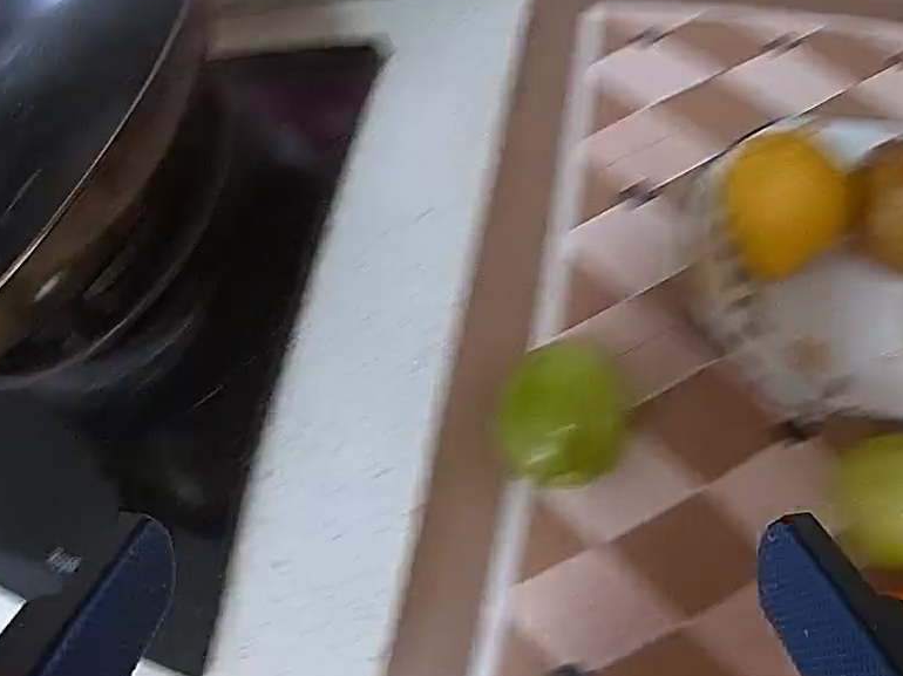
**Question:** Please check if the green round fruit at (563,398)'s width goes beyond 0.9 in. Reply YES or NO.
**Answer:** YES.

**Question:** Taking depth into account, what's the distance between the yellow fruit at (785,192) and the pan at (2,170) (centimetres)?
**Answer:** About 46.2 cm.

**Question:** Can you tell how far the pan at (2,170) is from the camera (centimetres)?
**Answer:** About 40.4 cm.

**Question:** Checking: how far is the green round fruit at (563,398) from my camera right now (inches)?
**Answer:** About 10.9 in.

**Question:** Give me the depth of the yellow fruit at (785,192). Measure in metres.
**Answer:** About 0.277 m.

